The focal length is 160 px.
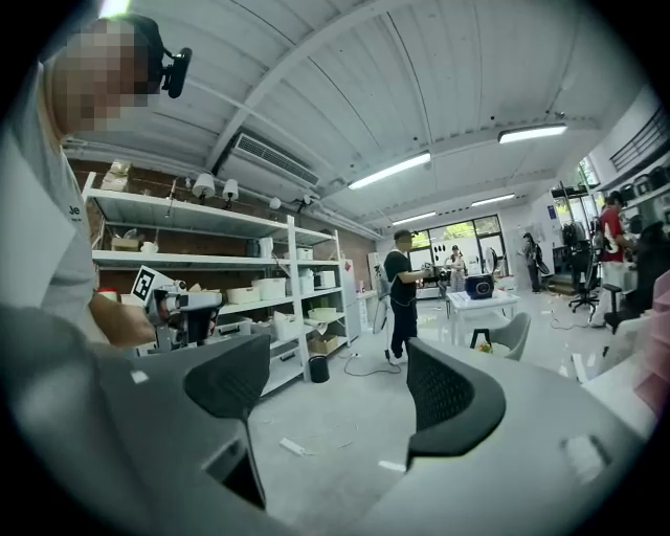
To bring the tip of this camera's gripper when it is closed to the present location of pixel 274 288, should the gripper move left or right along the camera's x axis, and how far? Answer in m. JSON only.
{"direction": "left", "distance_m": 0.634}

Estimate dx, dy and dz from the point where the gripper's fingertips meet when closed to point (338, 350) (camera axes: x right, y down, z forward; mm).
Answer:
(42, 1336, 2258)

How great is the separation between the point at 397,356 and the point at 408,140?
286.5 cm

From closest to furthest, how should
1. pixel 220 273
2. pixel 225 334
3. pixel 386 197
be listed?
1. pixel 225 334
2. pixel 220 273
3. pixel 386 197

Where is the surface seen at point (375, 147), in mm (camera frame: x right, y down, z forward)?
(545, -1644, 1898)

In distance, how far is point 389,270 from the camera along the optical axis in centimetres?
164.9

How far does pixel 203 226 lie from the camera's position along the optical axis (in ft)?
4.52

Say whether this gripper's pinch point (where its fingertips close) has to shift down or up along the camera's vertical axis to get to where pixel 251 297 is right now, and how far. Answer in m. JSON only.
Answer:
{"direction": "down", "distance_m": 0.280}

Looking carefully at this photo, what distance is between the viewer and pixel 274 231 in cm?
191.9

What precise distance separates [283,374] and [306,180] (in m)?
2.50

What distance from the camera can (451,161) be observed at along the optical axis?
2120mm

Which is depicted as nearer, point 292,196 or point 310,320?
point 310,320

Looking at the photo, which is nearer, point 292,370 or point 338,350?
point 292,370

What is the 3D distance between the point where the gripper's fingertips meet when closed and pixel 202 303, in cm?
24.2

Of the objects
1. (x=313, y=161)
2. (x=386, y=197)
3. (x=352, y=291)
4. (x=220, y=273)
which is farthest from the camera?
(x=386, y=197)

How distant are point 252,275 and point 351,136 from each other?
224.3cm

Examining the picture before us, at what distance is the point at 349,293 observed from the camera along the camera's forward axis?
9.046ft

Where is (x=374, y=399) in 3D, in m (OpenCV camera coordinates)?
(0.352, 1.266, 1.193)

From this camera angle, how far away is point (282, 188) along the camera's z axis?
219.2 centimetres

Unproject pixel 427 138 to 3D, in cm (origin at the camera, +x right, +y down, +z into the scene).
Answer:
(126.7, -174.5, 168.0)

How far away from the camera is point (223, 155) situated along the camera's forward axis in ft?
4.96

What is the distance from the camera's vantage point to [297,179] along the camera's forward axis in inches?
84.98

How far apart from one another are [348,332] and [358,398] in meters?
1.28

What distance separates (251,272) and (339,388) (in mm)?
1784

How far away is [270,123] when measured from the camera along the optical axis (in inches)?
45.75

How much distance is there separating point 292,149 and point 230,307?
80.10 inches

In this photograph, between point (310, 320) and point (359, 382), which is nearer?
point (359, 382)
